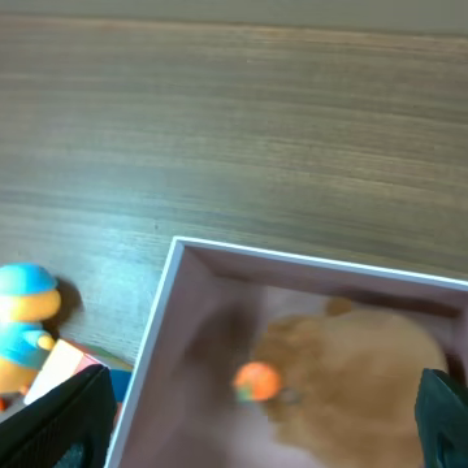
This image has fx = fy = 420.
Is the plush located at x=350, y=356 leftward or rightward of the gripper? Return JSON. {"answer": "right"}
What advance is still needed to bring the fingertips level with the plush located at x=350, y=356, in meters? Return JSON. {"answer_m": 0.12}
